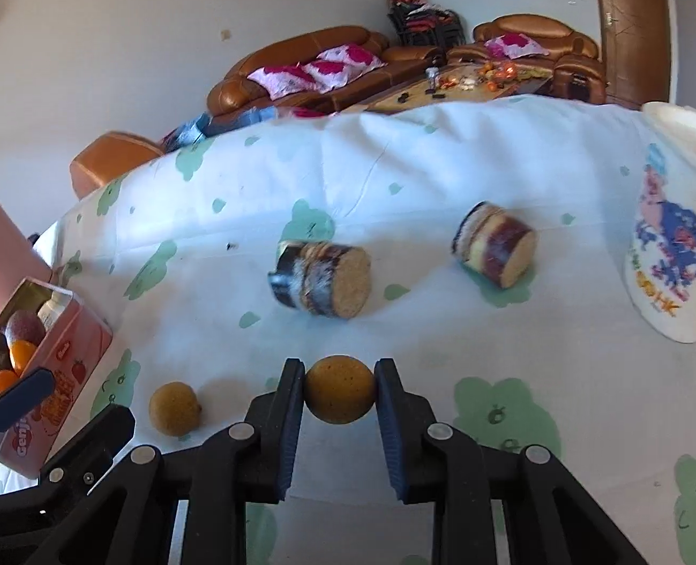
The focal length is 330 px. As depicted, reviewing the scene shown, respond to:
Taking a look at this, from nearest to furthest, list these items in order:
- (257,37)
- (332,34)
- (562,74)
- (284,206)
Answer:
(284,206)
(562,74)
(257,37)
(332,34)

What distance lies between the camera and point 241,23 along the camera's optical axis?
80.66 inches

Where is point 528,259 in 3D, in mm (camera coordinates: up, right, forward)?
(12, 95, 156)

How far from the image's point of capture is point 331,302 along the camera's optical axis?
0.500 ft

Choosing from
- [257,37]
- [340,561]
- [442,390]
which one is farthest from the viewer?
[257,37]

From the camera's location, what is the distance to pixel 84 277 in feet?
0.941

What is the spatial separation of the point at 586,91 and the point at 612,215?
2945 mm

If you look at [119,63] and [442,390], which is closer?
[442,390]

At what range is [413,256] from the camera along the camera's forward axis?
7.53 inches

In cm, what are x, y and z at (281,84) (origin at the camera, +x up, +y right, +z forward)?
(135.8, -44.7, 193.0)

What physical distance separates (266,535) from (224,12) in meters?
3.113

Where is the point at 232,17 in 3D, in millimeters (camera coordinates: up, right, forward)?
(2232, -941, 1969)

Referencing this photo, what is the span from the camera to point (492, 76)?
1.401 m

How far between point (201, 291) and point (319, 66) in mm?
2572

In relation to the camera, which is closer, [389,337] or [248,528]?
[248,528]

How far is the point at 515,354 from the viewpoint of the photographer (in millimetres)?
134

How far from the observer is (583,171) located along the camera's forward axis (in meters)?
0.163

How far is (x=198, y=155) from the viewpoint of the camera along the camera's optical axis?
9.98 inches

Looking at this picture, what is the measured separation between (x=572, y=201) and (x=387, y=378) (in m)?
0.168

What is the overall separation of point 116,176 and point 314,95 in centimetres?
138.6

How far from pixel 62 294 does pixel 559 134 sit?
0.388 metres

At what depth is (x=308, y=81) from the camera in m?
2.024

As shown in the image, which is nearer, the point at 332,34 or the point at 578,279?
the point at 578,279
